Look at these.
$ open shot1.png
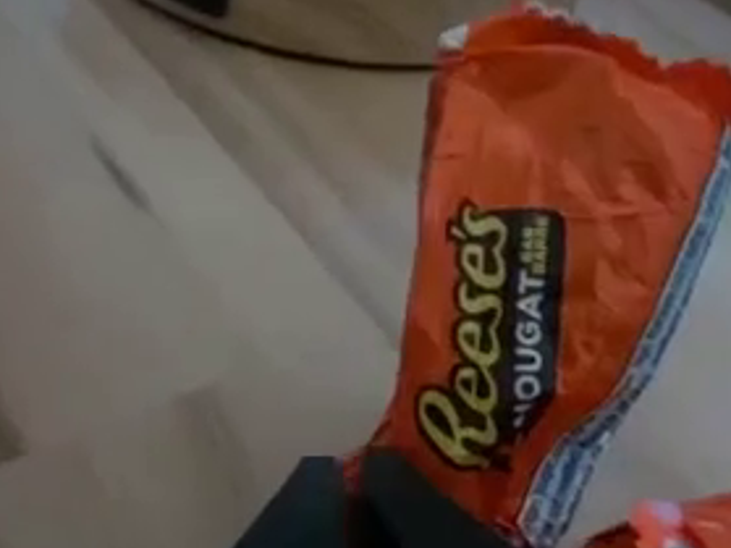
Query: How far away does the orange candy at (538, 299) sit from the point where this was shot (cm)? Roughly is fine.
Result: 10 cm
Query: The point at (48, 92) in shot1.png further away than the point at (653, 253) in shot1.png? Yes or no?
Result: Yes
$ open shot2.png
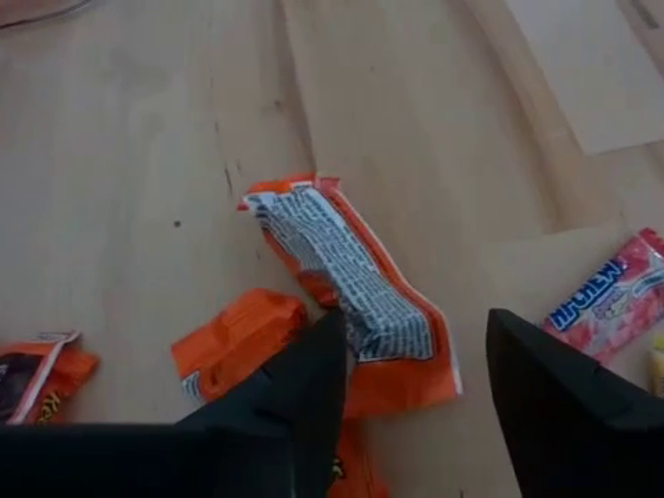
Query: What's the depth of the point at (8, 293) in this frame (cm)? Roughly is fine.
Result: 15 cm
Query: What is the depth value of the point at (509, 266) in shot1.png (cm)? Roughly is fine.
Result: 10 cm
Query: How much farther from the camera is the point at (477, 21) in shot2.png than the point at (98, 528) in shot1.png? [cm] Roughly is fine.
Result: 8 cm
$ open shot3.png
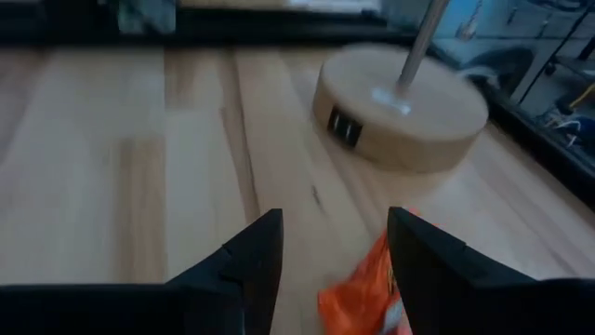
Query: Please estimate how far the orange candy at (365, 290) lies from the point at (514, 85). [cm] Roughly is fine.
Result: 33 cm
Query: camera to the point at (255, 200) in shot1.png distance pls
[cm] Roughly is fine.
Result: 16 cm
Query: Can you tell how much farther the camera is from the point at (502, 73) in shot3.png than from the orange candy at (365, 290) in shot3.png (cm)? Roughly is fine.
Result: 19 cm
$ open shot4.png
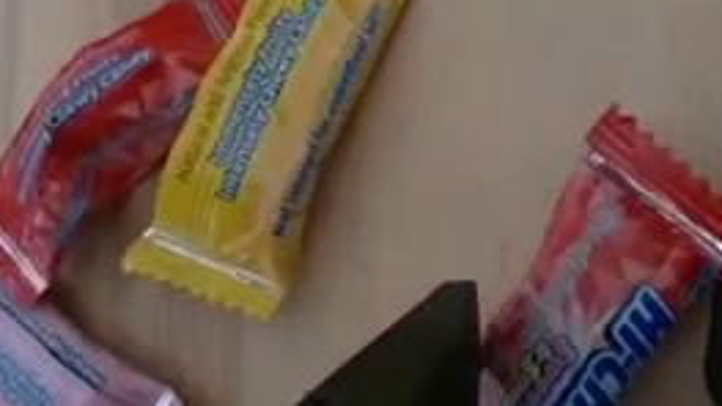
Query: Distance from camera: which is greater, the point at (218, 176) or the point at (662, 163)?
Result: The point at (218, 176)
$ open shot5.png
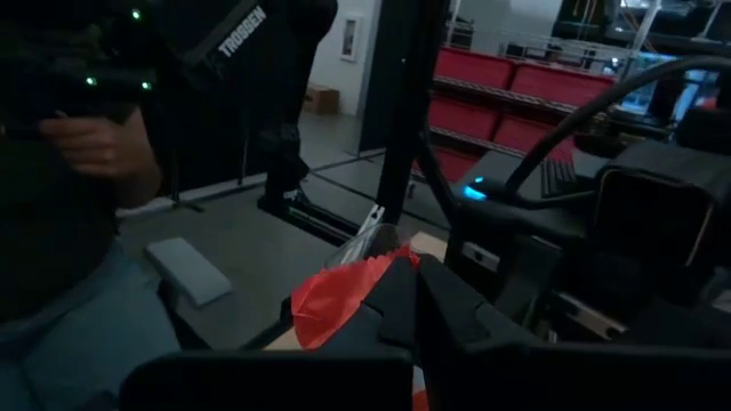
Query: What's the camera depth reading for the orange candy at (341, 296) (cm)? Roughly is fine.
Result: 11 cm
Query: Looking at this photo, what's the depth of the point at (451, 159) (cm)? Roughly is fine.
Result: 238 cm
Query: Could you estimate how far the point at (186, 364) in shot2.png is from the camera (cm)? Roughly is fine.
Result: 13 cm
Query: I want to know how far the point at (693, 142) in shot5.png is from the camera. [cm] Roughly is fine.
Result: 20 cm
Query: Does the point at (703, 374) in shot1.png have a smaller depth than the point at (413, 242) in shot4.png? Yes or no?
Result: No
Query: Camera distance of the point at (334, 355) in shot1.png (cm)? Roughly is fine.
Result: 13 cm
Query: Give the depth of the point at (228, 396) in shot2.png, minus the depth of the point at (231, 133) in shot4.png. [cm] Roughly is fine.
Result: -6 cm
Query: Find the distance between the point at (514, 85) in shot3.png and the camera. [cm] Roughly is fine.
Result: 34 cm
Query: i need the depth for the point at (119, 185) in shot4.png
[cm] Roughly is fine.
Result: 14 cm
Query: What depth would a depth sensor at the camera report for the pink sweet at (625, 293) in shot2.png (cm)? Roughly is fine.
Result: 12 cm
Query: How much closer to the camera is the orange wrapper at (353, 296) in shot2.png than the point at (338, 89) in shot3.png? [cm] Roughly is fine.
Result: 11 cm
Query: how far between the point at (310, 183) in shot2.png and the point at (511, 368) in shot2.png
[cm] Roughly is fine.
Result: 8 cm
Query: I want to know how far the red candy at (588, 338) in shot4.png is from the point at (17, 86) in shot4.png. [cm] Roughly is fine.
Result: 10 cm
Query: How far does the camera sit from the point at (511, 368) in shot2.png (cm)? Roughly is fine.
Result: 8 cm
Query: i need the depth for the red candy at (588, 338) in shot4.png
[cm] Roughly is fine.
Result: 10 cm
